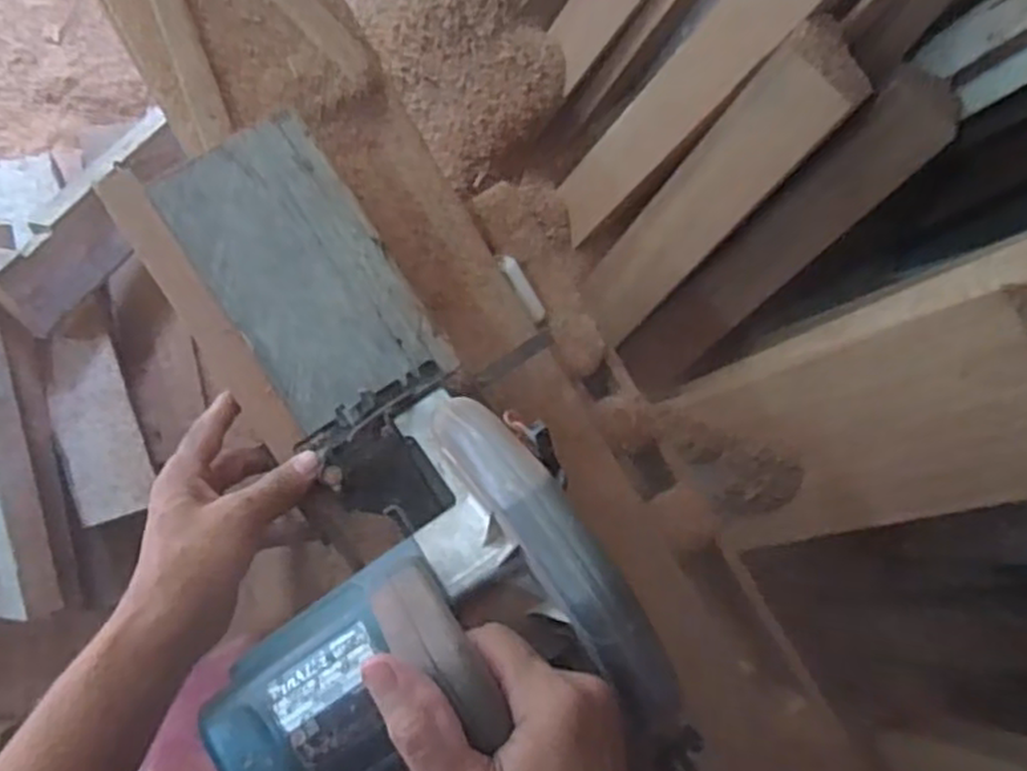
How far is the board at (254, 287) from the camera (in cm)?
50.9
